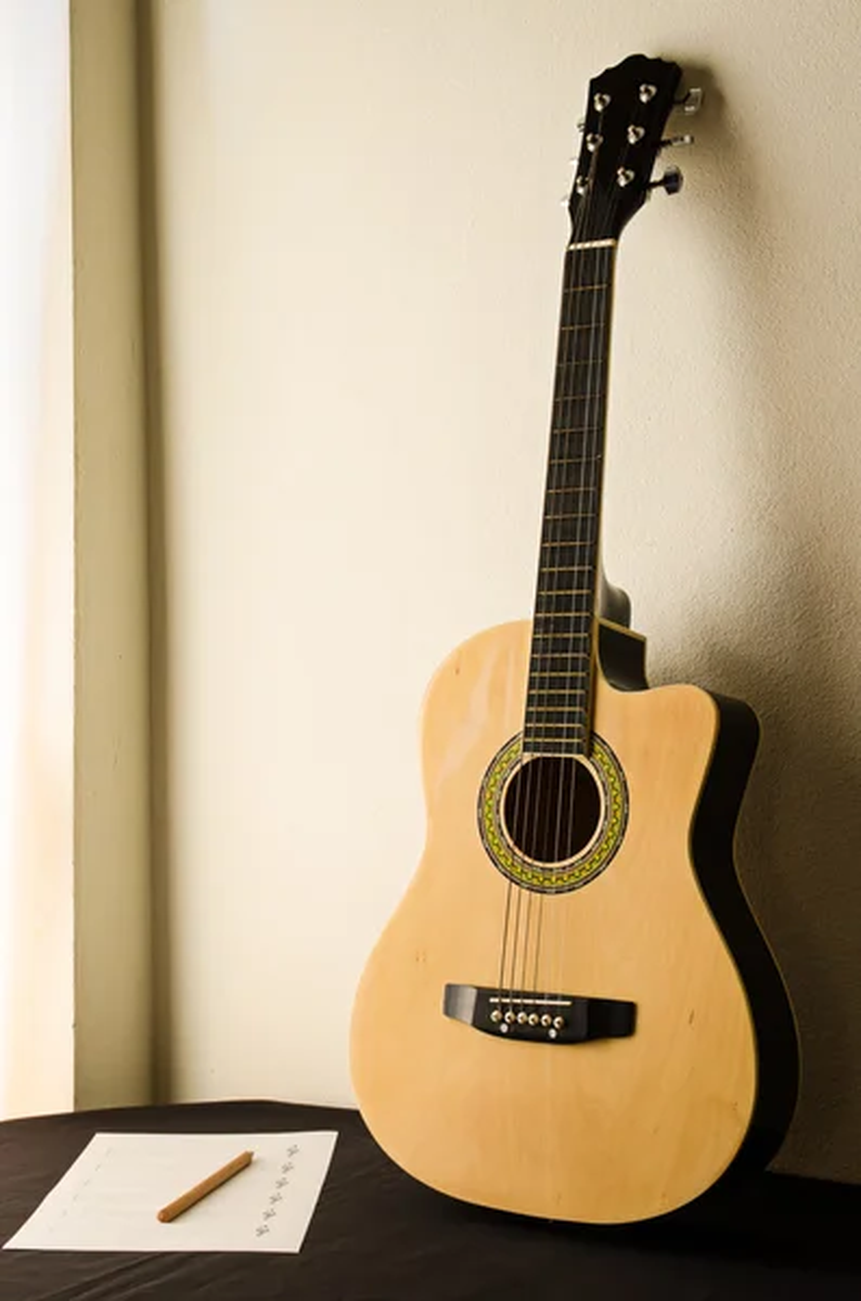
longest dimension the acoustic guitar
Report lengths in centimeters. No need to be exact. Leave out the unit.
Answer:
92
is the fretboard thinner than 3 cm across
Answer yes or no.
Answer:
No.
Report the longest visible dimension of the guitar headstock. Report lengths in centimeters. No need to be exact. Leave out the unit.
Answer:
17
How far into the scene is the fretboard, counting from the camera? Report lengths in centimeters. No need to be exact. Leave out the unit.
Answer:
179
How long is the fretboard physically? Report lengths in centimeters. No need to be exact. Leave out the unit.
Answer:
42
